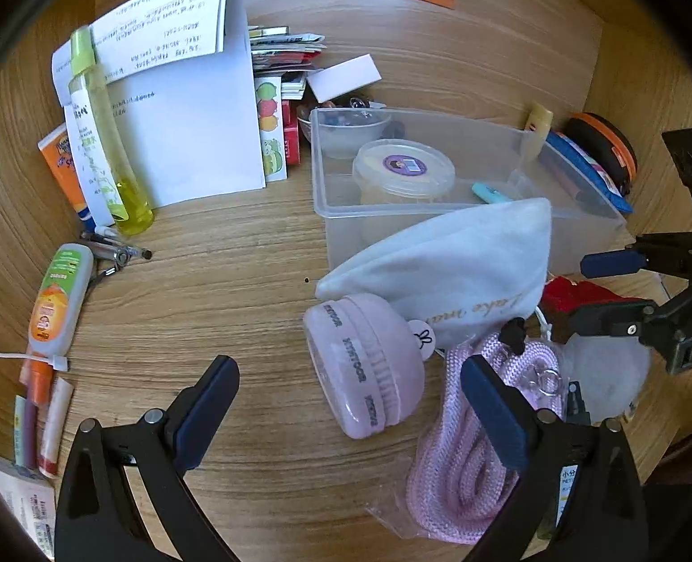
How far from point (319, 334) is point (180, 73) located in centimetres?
23.4

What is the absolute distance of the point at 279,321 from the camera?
0.541ft

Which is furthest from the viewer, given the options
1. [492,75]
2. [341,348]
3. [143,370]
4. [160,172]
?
[492,75]

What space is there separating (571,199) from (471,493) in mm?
273

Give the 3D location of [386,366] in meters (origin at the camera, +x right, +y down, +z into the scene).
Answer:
(0.014, 0.029, 0.091)

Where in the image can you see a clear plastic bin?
[588, 206]

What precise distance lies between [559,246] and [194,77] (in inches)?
12.49

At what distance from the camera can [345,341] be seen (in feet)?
0.307

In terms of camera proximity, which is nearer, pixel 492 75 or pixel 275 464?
pixel 275 464

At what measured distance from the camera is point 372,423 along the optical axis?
0.090 meters

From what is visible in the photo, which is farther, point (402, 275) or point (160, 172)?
point (160, 172)

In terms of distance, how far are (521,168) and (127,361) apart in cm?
43.2

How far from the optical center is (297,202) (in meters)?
0.240

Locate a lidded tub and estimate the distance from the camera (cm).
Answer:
(403,168), 16.2 cm

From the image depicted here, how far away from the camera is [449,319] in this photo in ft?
0.411

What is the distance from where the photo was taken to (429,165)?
0.546ft

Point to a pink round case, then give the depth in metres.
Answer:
(364,365), 0.090 metres

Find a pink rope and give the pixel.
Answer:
[449, 479]

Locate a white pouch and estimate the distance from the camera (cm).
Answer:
[449, 269], 10.6 cm

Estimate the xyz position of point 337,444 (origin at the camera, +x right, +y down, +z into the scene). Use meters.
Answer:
(-0.004, 0.082, 0.121)

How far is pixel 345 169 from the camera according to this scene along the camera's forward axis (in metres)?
0.274

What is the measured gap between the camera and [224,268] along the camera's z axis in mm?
189

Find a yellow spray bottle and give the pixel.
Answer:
(105,139)
